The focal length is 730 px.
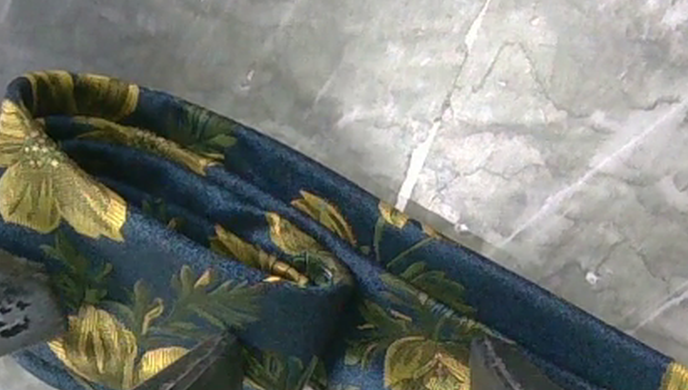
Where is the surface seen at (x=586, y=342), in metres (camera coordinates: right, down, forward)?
(0.047, 0.028, 0.136)

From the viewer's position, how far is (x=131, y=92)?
6.72 inches

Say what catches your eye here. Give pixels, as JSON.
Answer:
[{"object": "doubled tie", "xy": [163, 256]}]

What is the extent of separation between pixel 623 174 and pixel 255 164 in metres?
0.081

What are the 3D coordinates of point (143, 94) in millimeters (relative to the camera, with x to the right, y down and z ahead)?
(-46, -23, 172)

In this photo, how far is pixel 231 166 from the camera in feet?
0.565

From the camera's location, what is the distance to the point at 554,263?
143mm

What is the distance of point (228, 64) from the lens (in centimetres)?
18.2

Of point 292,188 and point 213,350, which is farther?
point 292,188

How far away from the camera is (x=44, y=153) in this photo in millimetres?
145

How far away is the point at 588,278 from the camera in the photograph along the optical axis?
13.9cm

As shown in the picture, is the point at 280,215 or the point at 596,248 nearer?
the point at 596,248

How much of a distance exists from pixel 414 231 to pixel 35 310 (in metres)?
0.076

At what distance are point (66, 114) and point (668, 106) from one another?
0.410 ft

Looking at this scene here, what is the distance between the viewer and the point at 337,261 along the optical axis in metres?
0.156

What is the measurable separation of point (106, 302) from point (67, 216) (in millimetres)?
18

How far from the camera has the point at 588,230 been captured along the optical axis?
13.8 cm

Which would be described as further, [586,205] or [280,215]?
[280,215]
